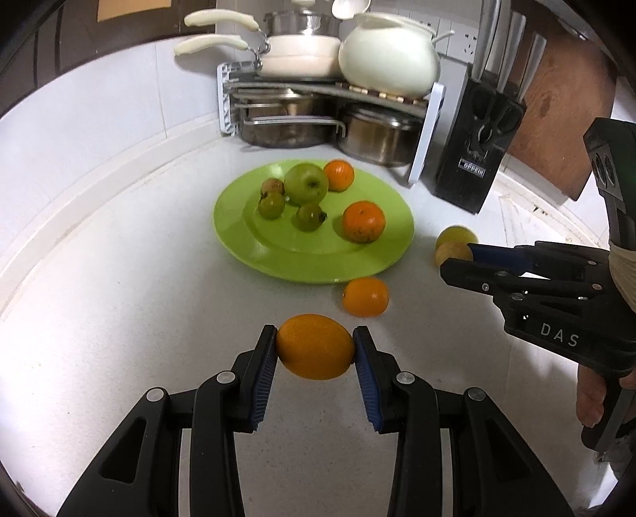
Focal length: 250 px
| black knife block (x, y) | (477,155) |
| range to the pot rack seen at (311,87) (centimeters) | 29.5 |
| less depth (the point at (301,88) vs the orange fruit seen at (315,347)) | orange fruit seen at (315,347) |
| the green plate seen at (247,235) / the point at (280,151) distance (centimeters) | 24.9 |
